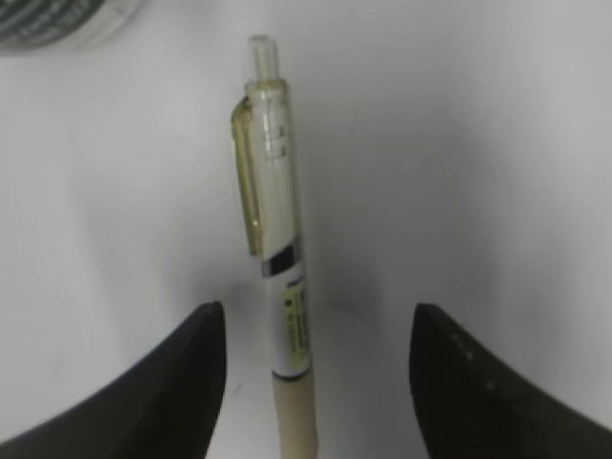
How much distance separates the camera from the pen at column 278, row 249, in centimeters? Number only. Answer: 12.9
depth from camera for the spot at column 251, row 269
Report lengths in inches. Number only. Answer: 5.4
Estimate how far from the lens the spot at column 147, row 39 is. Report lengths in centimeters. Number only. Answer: 12.0
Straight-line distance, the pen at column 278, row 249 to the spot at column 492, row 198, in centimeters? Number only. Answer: 6.1
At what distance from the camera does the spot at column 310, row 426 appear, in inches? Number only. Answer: 5.8
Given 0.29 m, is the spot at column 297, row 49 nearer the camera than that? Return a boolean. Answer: True
